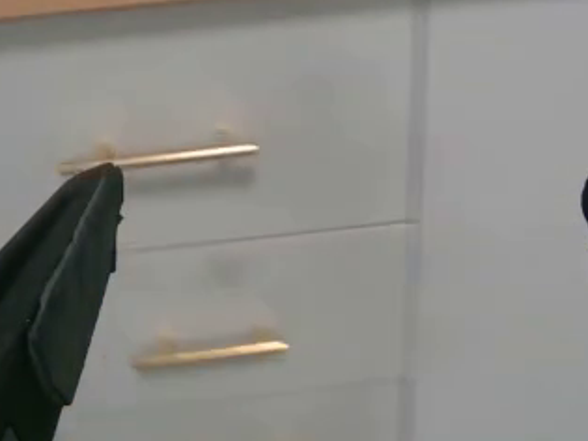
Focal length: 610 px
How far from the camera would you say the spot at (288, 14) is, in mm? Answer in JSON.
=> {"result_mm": 439}
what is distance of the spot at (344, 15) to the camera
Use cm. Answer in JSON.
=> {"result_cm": 44.6}
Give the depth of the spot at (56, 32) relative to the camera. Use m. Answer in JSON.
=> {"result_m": 0.428}
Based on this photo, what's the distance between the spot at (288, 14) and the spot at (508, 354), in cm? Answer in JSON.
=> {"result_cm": 49.4}
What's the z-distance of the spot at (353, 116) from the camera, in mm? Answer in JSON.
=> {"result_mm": 503}
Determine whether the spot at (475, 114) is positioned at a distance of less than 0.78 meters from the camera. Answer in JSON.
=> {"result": true}
